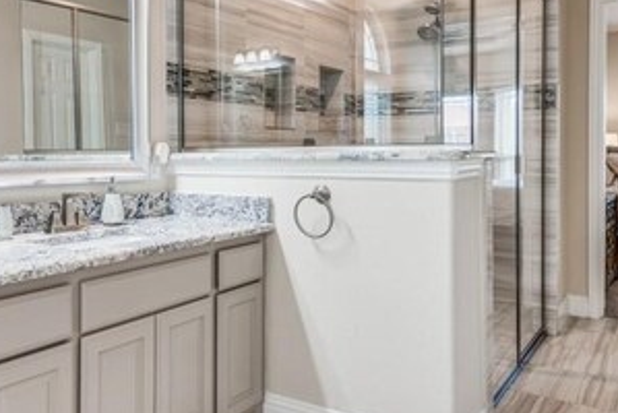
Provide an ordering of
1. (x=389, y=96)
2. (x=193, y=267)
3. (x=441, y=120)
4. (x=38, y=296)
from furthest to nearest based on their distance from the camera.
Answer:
(x=389, y=96) > (x=441, y=120) > (x=193, y=267) > (x=38, y=296)

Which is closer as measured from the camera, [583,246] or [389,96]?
[389,96]

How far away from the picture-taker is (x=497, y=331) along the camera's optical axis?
8.72 feet

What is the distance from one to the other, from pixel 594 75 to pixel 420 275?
254 centimetres

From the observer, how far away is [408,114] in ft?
9.40

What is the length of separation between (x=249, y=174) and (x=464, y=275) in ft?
2.86

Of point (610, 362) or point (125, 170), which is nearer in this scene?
point (125, 170)

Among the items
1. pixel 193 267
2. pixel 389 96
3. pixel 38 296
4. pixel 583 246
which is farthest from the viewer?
pixel 583 246

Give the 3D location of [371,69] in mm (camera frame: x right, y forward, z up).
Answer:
(334, 3379, 760)

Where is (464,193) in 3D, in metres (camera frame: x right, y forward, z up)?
(0.51, 2.12, 0.05)

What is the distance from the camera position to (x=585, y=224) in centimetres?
400

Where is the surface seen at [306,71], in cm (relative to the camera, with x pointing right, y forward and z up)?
(-2, 334, 74)

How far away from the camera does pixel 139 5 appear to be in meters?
2.40

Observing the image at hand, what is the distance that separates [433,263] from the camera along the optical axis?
2.07m

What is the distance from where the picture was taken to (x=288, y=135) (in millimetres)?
3075

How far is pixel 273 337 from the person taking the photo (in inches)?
94.9

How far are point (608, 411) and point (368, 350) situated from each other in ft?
3.84

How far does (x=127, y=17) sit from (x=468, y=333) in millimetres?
1731

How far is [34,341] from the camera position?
153 cm

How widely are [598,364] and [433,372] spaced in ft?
5.15

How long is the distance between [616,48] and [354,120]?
245 inches

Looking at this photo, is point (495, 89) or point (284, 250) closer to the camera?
point (284, 250)

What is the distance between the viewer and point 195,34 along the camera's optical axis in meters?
2.69
